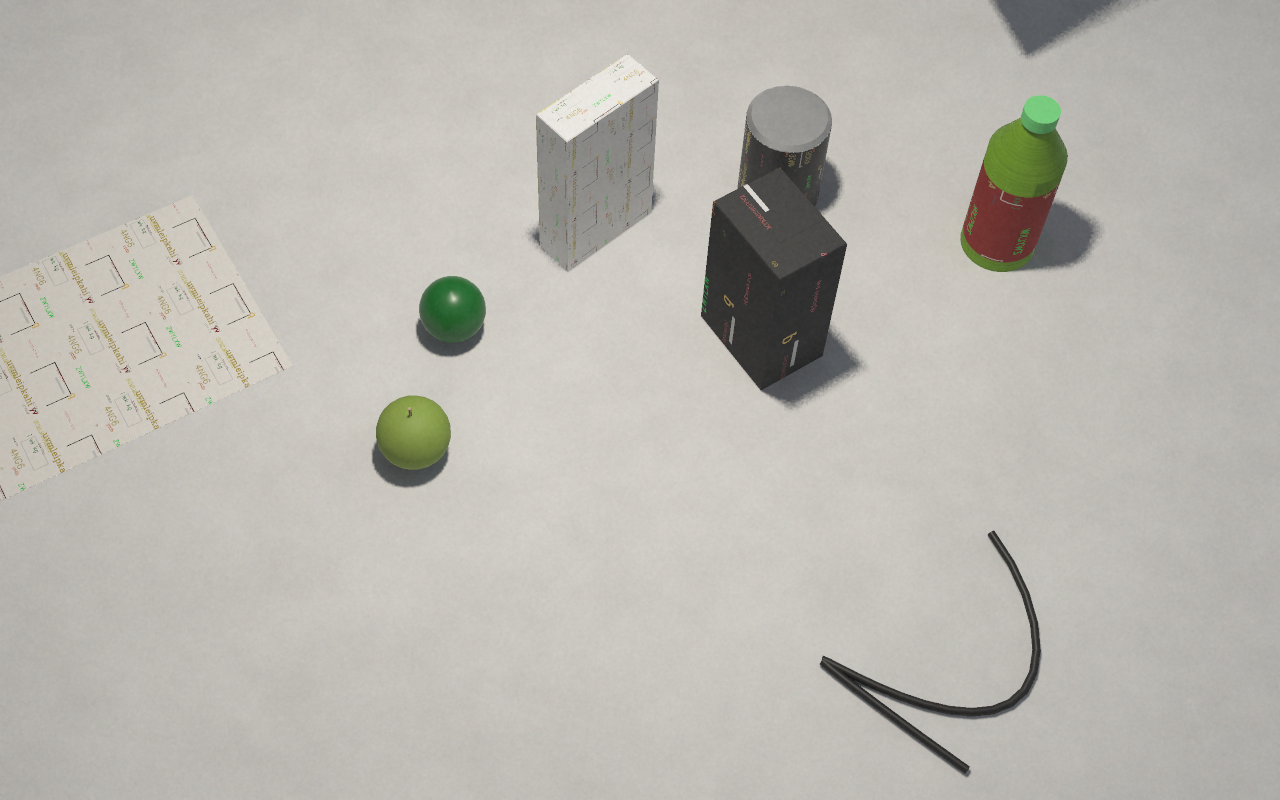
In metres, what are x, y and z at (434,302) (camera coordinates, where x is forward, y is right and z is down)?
(1.479, -0.172, -0.082)

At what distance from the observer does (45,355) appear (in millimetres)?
1502

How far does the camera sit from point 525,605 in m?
1.395

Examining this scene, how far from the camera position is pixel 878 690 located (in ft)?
4.470

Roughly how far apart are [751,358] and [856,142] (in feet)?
0.926

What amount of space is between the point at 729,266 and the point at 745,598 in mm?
268

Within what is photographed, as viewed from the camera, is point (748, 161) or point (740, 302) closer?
point (740, 302)

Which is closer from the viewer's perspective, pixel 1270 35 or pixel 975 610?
pixel 975 610

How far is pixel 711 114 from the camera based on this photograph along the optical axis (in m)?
1.661

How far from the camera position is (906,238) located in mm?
1593

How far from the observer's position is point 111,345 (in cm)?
150.9

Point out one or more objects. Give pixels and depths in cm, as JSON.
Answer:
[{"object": "ball", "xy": [452, 309], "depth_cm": 147.6}, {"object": "box", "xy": [771, 277], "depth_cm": 137.5}]

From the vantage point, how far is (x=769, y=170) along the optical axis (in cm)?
153.2

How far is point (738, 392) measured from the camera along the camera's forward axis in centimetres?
150.3

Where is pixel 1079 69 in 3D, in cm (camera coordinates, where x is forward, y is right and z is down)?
(170.4, 42.3, -31.8)

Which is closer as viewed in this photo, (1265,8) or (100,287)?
(100,287)

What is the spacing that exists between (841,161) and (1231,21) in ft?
1.435

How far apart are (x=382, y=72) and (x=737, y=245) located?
46.2 cm
